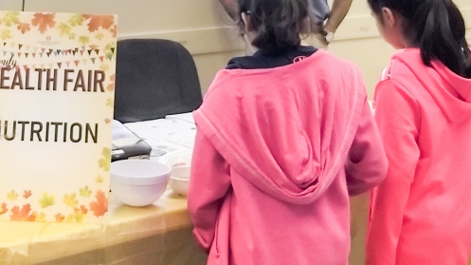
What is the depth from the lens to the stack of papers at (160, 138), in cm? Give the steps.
Edges: (126, 126), (193, 117)
Real size across the view ≈ 19.0 cm
Size in pixels = √((193 - 126)² + (126 - 117)²) = 68 px
Focal length ≈ 900 px
Distance from the camera = focal length · real size / size in pixels = 900 · 19.0 / 68 = 251.5 cm
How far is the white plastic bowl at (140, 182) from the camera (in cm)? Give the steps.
Edges: (110, 182), (168, 182)
Real size across the view ≈ 12.6 cm
Size in pixels = 168 - 110 = 58 px
Distance from the camera = focal length · real size / size in pixels = 900 · 12.6 / 58 = 195.5 cm
